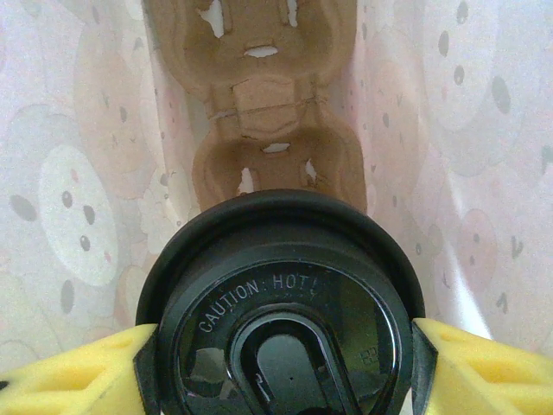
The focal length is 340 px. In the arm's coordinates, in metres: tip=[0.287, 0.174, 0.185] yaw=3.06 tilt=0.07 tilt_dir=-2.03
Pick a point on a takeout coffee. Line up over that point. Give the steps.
Takeout coffee: pixel (281, 303)
Going straight down, the gripper lands at: (285, 339)
Error right in the picture ≈ 0.000 m
Error up in the picture ≈ 0.017 m
Picture right, in the arm's axes = (cos(yaw), sin(yaw)) = (cos(3.06), sin(3.06)) = (-0.997, 0.082)
Picture up, in the arm's axes = (-sin(yaw), cos(yaw)) = (-0.082, -0.997)
Move = error right × picture right + error up × picture up = 0.000 × (-0.997, 0.082) + 0.017 × (-0.082, -0.997) = (-0.001, -0.017) m
Target = tip + move = (0.287, 0.174) + (-0.001, -0.017) = (0.286, 0.157) m
Length of the move = √((-0.001)² + (-0.017)²) = 0.017 m
Already lined up (within 0.02 m)? 0.017 < 0.02, so yes
